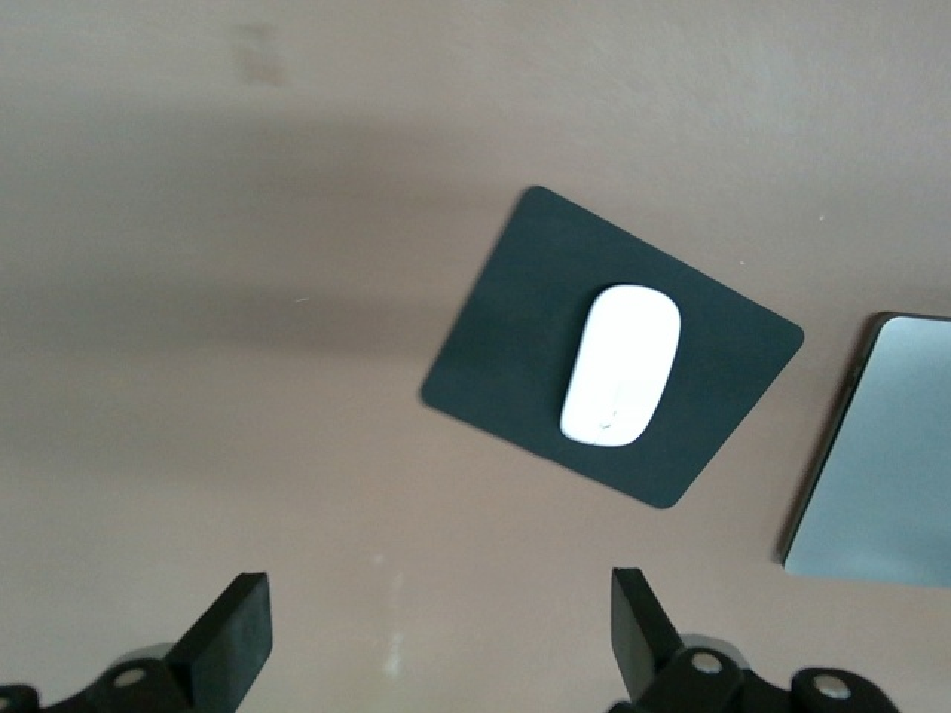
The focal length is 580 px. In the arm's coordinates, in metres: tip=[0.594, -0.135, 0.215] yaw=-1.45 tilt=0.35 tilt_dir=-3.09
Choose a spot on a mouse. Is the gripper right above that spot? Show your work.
Mouse: pixel (632, 326)
Spot straight below the gripper: (471, 307)
Offset right in the image ≈ 0.100 m
Offset up in the image ≈ -0.007 m
Image right, in the arm's axes = (cos(yaw), sin(yaw)) = (cos(-1.45), sin(-1.45)) = (0.121, -0.993)
Image up, in the arm's axes = (-sin(yaw), cos(yaw)) = (0.993, 0.121)
Move = offset right × image right + offset up × image up = 0.100 × (0.121, -0.993) + (-0.007) × (0.993, 0.121) = (0.005, -0.100) m
Target = tip + move = (0.594, -0.135) + (0.005, -0.100) = (0.599, -0.235) m
Length of the move = √(0.005² + (-0.100)²) = 0.100 m
Lined up (within 0.02 m)? 0.100 ≥ 0.02, so no
